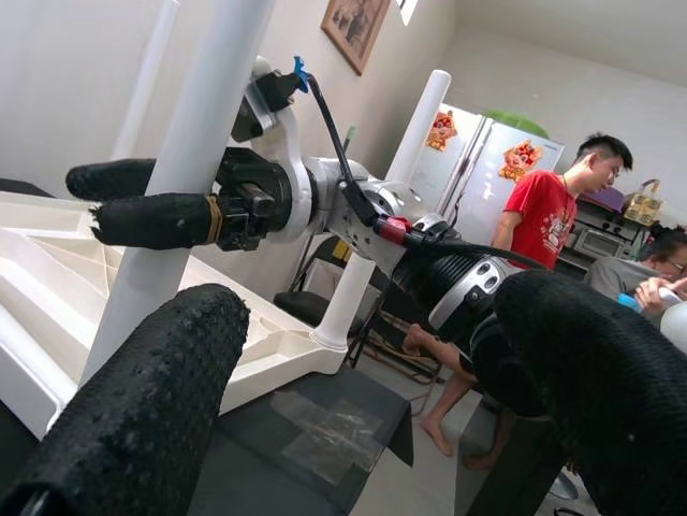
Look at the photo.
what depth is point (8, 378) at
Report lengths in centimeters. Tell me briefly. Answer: Point (8, 378) sits 29.0 centimeters from the camera.
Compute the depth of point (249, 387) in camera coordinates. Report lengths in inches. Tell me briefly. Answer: Seen from the camera, point (249, 387) lies at a depth of 17.0 inches.
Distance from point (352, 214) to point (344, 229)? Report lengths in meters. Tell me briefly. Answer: In the real scene, point (344, 229) and point (352, 214) are separated by 0.019 meters, point to point.
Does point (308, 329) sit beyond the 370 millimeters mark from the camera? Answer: yes
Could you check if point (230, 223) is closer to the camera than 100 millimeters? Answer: no
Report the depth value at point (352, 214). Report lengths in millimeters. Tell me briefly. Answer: The distance between the lens and point (352, 214) is 326 millimeters.
